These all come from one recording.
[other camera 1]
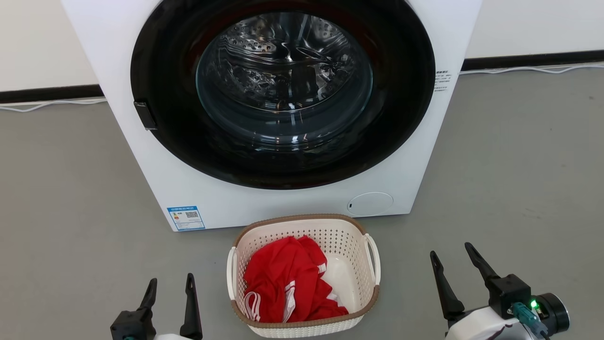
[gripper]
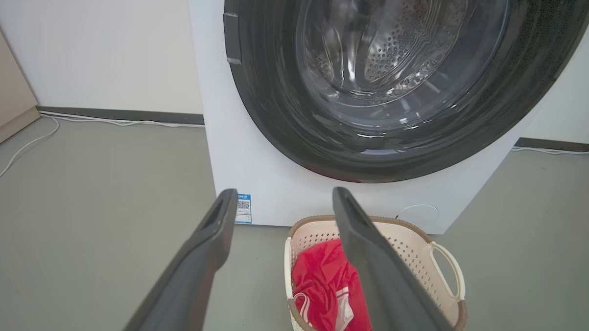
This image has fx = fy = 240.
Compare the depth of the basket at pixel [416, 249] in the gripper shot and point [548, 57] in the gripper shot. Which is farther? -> My answer is the basket at pixel [416, 249] in the gripper shot.
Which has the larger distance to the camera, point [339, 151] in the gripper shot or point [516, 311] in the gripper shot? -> The more distant is point [516, 311] in the gripper shot.
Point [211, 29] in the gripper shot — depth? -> Somewhere near 38.2 centimeters.
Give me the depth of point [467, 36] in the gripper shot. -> 40.1 centimeters, roughly.
